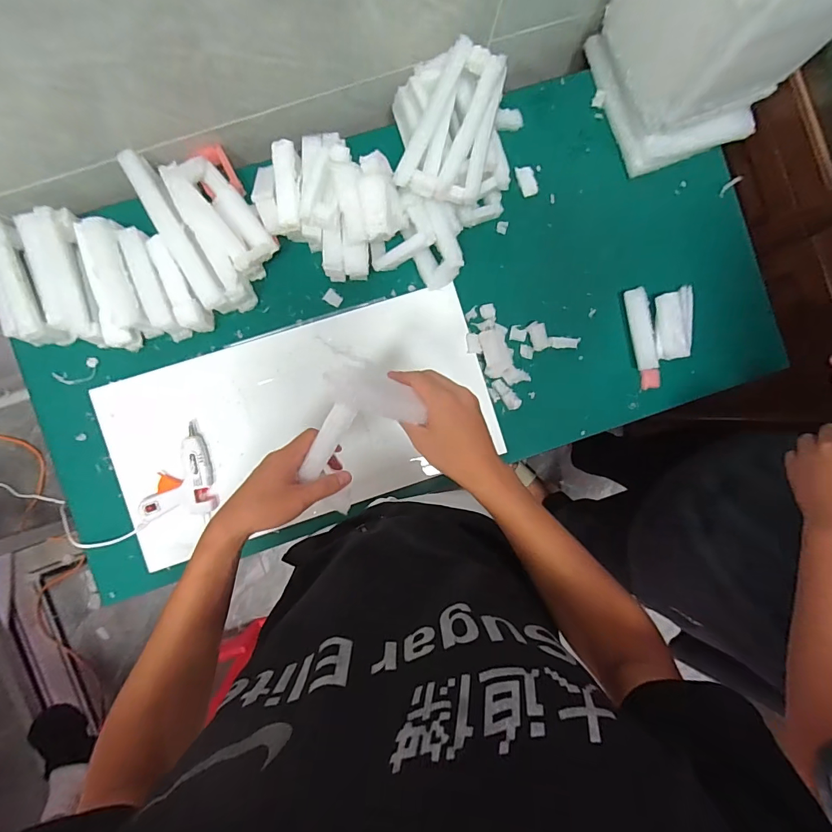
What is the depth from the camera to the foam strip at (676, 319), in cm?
71.8
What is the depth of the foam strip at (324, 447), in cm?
45.4
